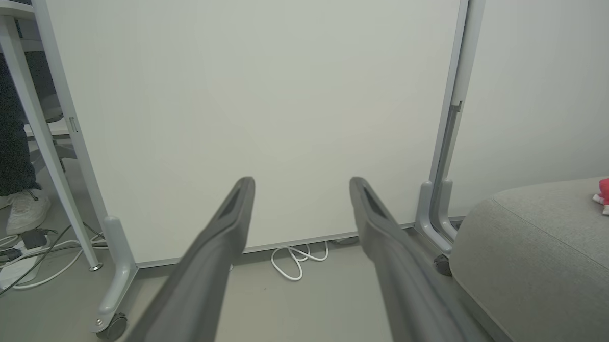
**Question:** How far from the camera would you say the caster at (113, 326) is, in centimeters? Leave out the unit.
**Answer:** 59.6

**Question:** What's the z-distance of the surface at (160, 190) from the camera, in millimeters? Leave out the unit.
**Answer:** 669

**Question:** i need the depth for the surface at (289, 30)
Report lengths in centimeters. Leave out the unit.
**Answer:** 57.9

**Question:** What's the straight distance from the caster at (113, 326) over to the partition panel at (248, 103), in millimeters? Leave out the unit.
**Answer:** 646

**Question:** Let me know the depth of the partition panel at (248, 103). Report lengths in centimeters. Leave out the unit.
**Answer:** 62.4

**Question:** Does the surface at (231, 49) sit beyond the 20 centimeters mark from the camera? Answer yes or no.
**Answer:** Yes.

